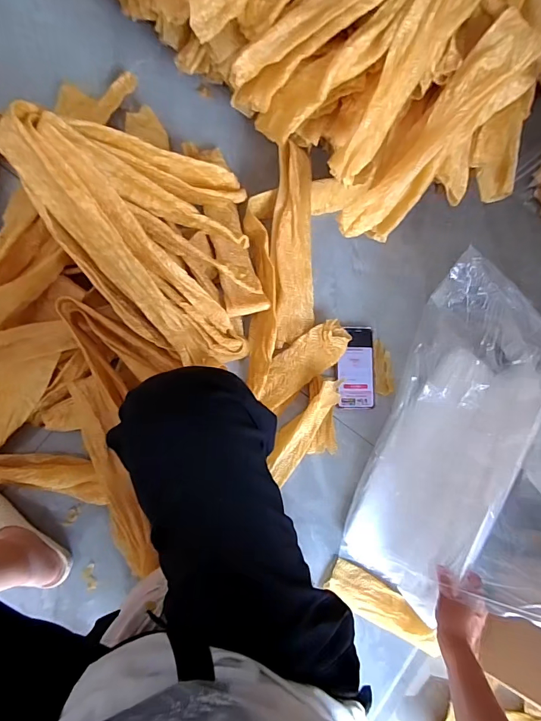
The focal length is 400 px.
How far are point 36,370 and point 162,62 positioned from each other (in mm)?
649

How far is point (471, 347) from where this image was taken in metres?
0.67

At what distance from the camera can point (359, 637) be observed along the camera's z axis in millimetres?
682

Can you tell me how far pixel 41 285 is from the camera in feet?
2.03

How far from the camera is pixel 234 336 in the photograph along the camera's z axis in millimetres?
676

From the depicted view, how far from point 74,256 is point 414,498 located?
2.121 ft

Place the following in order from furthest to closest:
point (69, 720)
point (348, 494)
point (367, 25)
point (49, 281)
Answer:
point (348, 494)
point (49, 281)
point (367, 25)
point (69, 720)

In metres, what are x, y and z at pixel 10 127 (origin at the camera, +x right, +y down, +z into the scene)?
(-0.285, -0.253, 0.479)

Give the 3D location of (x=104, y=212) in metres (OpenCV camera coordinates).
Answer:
(-0.201, -0.176, 0.516)

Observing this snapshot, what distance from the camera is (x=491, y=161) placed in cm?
67.7

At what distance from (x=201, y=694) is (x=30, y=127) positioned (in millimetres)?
580

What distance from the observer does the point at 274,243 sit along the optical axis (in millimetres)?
736

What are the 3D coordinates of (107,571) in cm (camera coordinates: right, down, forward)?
(-28.7, 38.0, 68.0)

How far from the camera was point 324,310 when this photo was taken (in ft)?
2.58

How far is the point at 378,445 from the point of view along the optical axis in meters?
0.71

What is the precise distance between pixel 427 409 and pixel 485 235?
1.443 ft

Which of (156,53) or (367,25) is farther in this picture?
(156,53)

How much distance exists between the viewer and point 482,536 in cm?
56.6

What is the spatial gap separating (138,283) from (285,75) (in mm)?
330

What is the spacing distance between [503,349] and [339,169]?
377 millimetres

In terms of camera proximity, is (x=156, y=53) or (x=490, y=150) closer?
(x=490, y=150)

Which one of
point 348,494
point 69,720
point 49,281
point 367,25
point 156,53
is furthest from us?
point 156,53

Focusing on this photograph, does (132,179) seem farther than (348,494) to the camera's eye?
No
